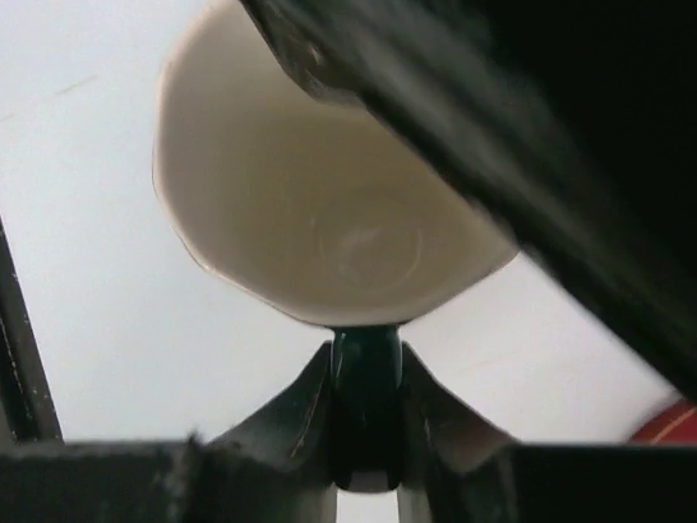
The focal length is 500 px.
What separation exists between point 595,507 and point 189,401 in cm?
37.1

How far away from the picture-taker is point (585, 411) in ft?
1.421

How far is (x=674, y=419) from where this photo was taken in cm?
43.3

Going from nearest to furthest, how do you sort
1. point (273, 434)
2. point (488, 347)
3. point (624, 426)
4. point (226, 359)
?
point (273, 434), point (226, 359), point (488, 347), point (624, 426)

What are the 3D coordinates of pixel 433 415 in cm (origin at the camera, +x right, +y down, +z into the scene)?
(1.4, 2.6, 8.3)

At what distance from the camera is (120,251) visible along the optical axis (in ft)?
1.111

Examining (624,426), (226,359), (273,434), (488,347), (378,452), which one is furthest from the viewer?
(624,426)

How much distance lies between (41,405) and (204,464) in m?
0.381

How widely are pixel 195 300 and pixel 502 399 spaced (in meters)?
0.261

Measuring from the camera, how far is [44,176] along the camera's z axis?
12.71 inches

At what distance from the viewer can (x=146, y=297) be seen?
347 millimetres

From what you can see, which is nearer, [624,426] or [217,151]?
[217,151]

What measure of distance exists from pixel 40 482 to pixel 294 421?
52 mm

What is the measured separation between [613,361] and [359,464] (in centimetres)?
40.1

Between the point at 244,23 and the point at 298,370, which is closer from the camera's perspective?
the point at 244,23

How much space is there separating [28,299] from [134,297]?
0.065 m

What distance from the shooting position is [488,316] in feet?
1.302

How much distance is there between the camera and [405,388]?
0.102m

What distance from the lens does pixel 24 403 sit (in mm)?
344

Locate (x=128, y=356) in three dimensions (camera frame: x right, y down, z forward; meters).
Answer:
(-0.153, 0.067, 0.352)

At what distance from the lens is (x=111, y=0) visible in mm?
312

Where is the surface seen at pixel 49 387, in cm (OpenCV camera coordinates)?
(-20.6, 8.7, 34.7)

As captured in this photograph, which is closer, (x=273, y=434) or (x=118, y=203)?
(x=273, y=434)
